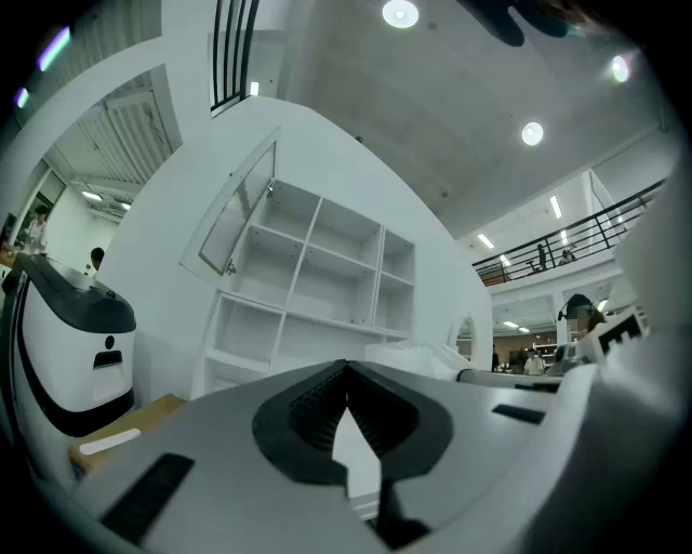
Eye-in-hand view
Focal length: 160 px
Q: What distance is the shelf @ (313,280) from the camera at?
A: 3.2 ft
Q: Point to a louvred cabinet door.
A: No louvred cabinet door in this image
